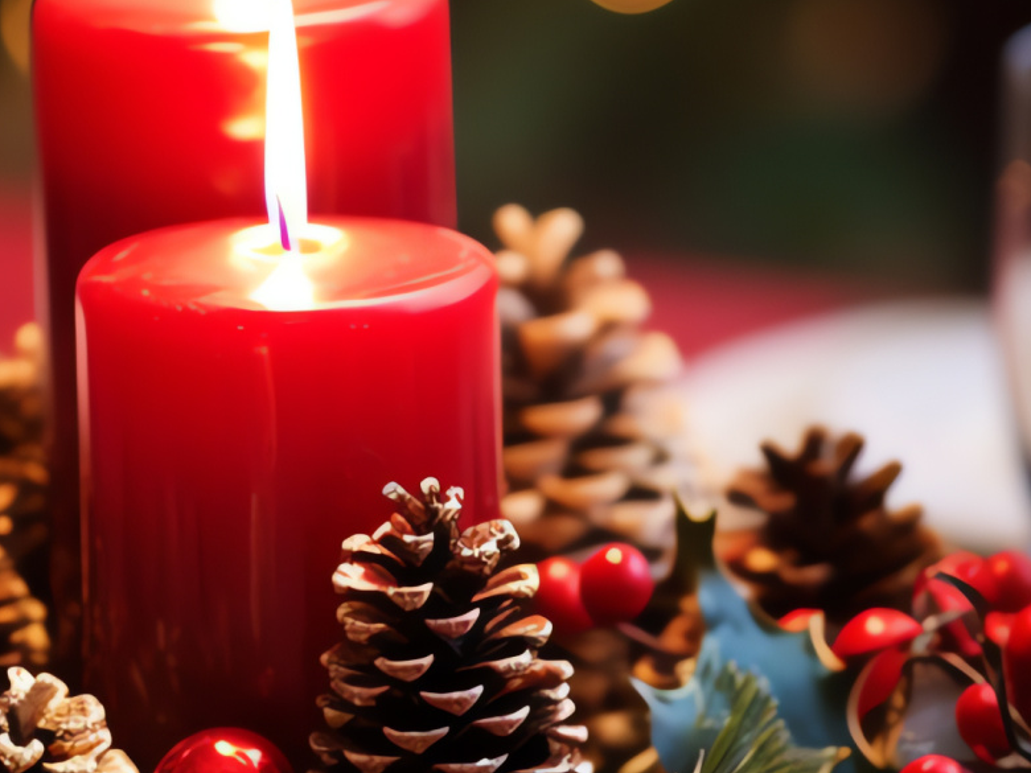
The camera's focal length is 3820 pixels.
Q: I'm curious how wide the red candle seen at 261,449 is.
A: I'd say 7.1 cm.
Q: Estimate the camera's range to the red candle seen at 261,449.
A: The red candle seen at 261,449 sits about 61.8 cm away.
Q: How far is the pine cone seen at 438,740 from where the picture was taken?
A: The camera is 59.0 cm from the pine cone seen at 438,740.
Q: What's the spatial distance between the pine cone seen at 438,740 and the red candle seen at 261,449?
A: Around 6.0 cm.
